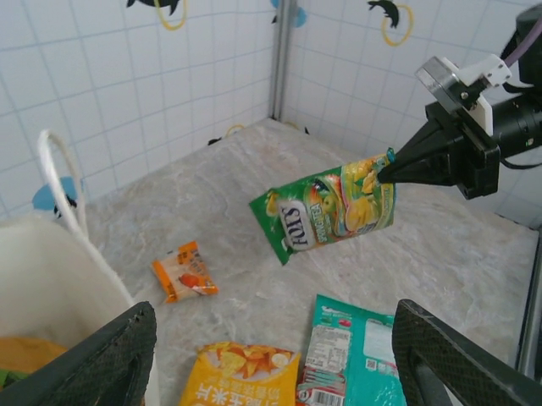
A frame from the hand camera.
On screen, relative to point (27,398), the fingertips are higher.
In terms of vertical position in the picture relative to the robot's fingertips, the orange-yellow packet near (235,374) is further down.
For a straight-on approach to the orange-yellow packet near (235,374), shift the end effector 4.2cm to the left and 27.8cm down.
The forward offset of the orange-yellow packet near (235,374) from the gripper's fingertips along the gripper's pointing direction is 17.9cm.
